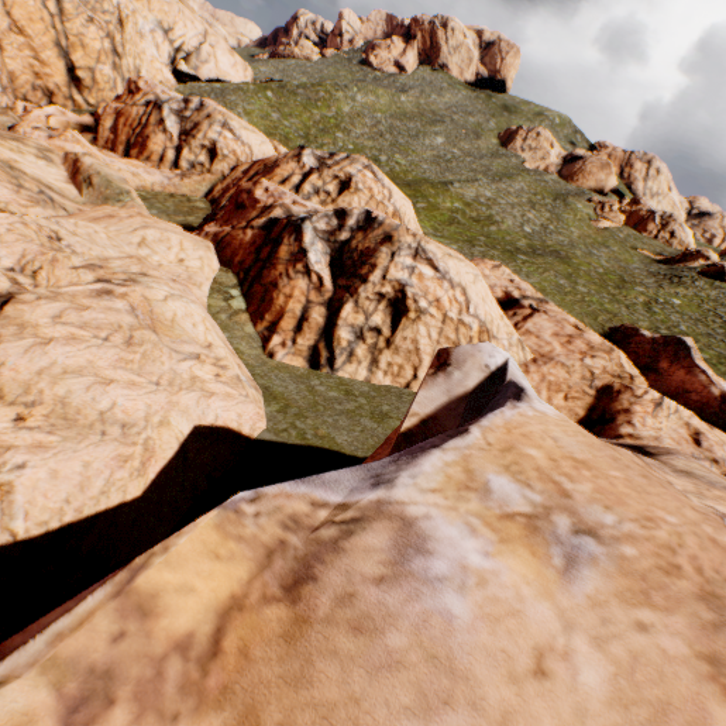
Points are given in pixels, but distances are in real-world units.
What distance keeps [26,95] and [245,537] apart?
2521 inches

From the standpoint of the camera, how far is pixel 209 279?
21.0 m

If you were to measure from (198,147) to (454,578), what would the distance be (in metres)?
45.6

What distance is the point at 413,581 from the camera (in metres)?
3.55

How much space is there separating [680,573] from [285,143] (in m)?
69.6

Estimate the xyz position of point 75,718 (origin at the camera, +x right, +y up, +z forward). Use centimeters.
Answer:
(-143, -178, 223)

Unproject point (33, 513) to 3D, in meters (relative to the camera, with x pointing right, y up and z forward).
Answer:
(-6.16, -2.86, 8.71)

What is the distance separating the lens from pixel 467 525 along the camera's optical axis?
4.24 metres

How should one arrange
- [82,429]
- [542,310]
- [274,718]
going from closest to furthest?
[274,718], [82,429], [542,310]

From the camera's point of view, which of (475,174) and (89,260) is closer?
(89,260)

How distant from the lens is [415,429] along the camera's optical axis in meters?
7.65

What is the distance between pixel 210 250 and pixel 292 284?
16.0 ft

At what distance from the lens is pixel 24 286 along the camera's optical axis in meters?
13.4

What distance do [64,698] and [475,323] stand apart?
1949 cm

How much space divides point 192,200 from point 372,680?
126 ft

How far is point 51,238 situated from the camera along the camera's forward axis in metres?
16.2

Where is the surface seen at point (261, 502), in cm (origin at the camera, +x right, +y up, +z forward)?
(-87, -123, 393)

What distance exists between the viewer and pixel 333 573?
3.53 metres

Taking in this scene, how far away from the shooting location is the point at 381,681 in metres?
2.87

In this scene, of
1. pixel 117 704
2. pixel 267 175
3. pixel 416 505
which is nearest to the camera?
pixel 117 704

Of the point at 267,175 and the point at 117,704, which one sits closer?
the point at 117,704

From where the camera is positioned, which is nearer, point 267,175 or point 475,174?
point 267,175

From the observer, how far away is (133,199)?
29.8m
